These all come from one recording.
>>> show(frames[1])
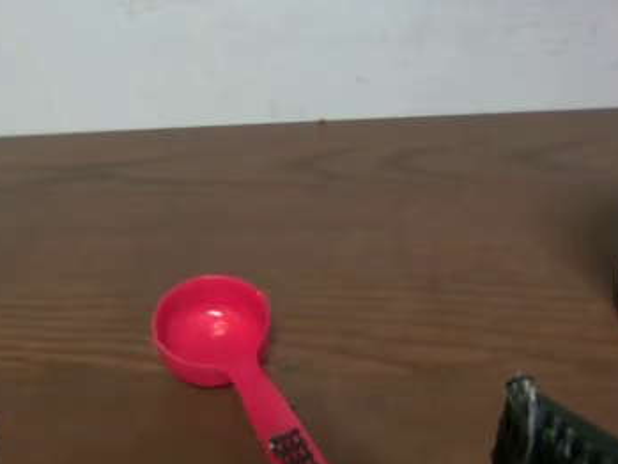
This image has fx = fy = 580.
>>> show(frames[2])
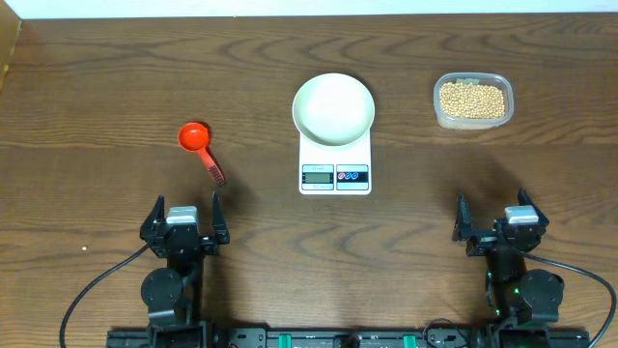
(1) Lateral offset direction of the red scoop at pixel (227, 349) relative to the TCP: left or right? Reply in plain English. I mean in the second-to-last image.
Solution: Relative to the gripper, the red scoop at pixel (227, 349) is on the left.
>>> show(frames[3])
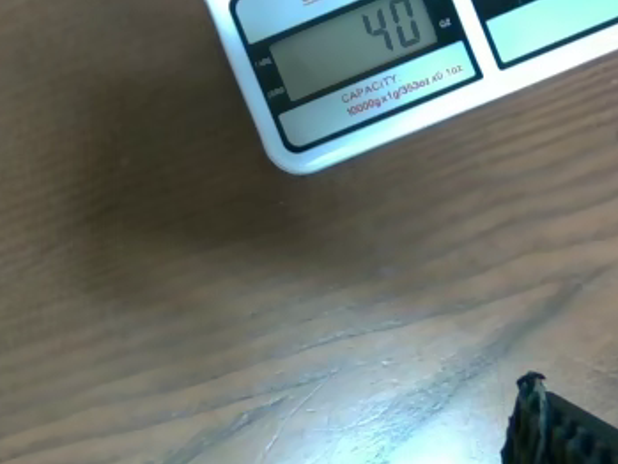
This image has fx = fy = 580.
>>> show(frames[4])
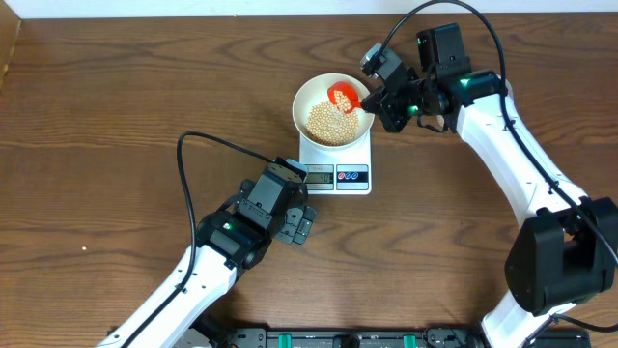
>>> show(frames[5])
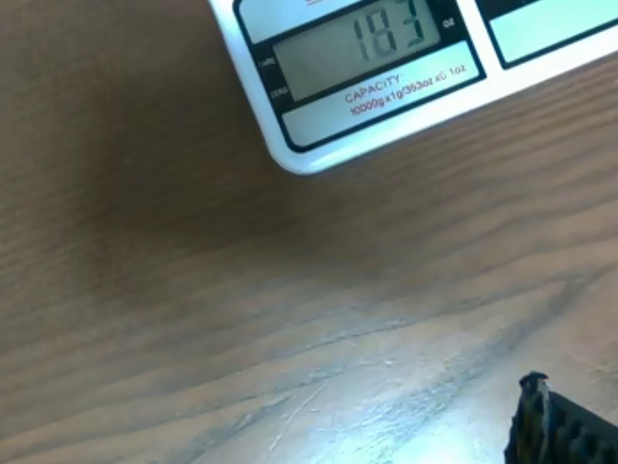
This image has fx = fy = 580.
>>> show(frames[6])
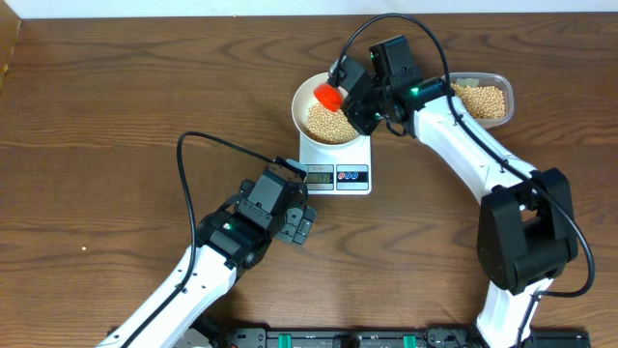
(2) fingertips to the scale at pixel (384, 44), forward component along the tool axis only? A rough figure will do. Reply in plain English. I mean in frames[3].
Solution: The along-axis distance from the fingertips to the scale at pixel (384, 44) works out to 12 cm.
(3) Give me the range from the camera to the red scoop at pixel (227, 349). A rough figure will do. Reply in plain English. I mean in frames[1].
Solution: The z-distance from the camera to the red scoop at pixel (227, 349) is 33 cm.
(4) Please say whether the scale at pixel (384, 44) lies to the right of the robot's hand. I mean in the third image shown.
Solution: Yes
